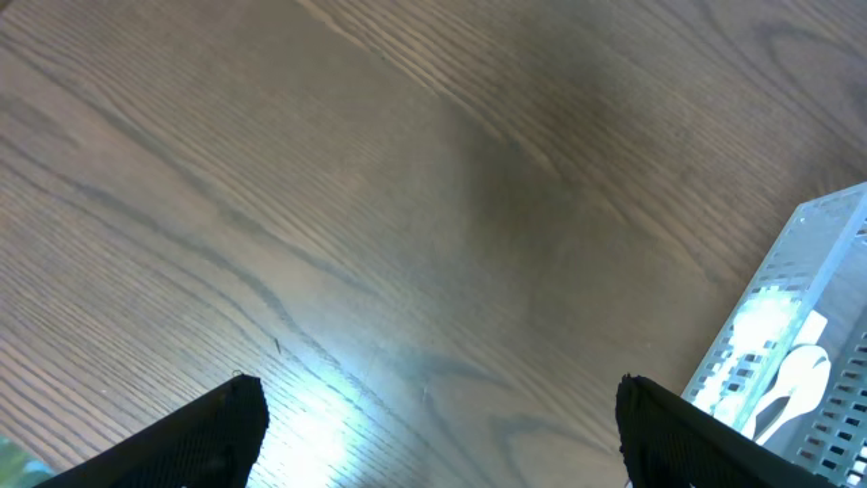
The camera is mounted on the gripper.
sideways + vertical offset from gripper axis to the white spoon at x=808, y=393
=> 32.2 centimetres right; 21.0 centimetres down.
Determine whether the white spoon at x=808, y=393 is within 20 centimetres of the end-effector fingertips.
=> Nope.
